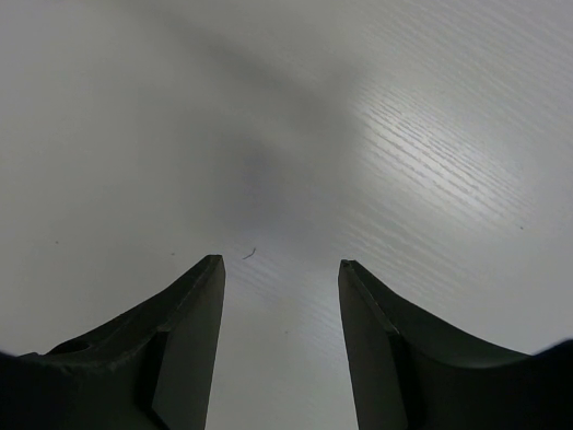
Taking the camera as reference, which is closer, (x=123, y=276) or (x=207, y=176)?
(x=207, y=176)

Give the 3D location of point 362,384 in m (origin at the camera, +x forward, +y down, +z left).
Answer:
(0.107, 0.042, -0.019)

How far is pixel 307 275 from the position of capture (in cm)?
27.0

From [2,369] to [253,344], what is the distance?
0.255 m

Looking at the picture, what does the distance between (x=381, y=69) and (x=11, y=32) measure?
219mm

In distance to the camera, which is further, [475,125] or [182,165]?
[182,165]

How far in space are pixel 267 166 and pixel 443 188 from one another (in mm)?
103

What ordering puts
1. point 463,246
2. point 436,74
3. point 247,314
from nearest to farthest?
point 436,74 → point 463,246 → point 247,314

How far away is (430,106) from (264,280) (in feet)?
0.470

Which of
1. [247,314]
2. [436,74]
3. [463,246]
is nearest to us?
[436,74]

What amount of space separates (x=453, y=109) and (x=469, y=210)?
0.059m

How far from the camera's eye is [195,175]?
0.262 m

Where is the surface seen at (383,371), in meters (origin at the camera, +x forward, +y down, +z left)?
(0.084, 0.031, -0.019)

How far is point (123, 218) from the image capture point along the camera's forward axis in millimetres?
274

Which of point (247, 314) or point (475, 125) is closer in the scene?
point (475, 125)

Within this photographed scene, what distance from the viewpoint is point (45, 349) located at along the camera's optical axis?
0.305 metres

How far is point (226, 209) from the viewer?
0.265 metres

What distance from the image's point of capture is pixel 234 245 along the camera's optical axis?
270 millimetres

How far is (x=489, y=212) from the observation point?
24.8 cm

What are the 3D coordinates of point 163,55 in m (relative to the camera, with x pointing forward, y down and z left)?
(0.246, -0.092, 0.071)

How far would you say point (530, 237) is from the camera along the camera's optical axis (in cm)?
24.9

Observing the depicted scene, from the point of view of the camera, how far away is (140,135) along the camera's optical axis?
10.20 inches
